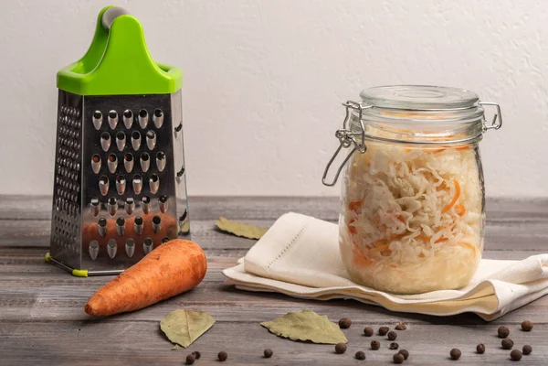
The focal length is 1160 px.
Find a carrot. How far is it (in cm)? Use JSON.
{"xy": [152, 279], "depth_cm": 92.6}
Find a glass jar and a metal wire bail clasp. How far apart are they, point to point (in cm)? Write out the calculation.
Glass jar: pixel (413, 188), depth ≈ 90.0 cm
Metal wire bail clasp: pixel (347, 140), depth ≈ 93.9 cm
Offset across the image ≈ 6.2 cm
Depth offset = 93.9 - 90.0 = 3.9 cm
Distance = √(offset across the image² + depth offset²) = √(6.2² + 3.9²) = 7.3 cm
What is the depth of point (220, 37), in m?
1.306
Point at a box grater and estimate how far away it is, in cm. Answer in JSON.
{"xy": [117, 153], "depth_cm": 100.0}
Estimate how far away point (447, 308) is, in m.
0.900
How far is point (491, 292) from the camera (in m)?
0.903
